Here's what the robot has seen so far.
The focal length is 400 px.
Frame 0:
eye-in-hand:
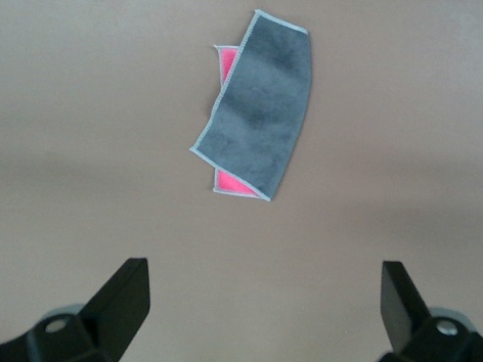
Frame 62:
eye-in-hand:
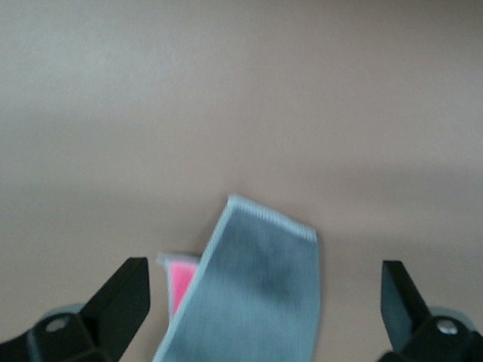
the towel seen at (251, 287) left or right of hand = Left.
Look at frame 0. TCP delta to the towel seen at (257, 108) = Left 0.04 meters, up 0.04 meters, forward 0.41 meters.
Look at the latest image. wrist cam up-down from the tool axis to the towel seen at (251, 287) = Down 0.09 meters.
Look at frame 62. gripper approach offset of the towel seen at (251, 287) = 0.15 meters.
